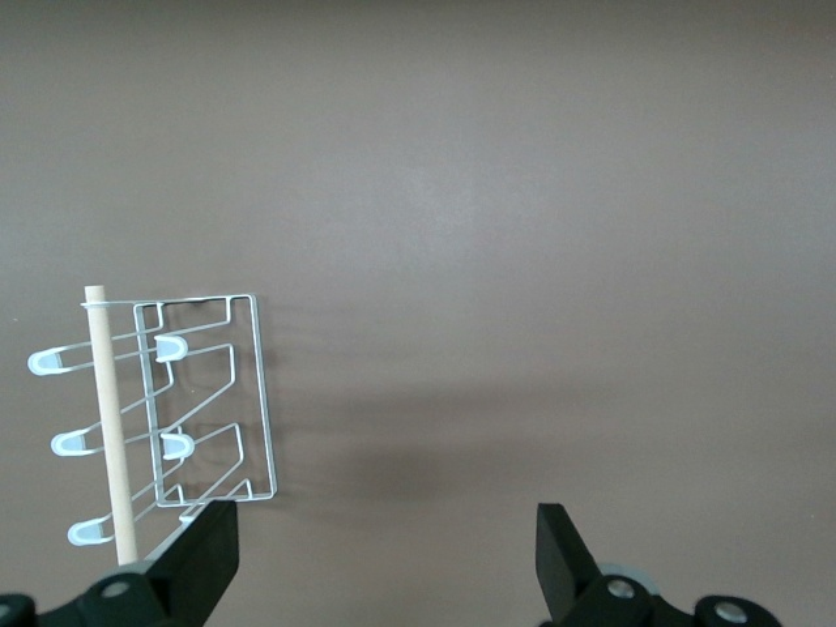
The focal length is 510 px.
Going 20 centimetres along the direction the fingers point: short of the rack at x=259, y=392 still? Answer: Yes
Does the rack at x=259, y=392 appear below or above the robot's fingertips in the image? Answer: Above
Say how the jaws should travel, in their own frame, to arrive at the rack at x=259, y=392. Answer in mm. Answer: left: 170; down: 53; forward: 391
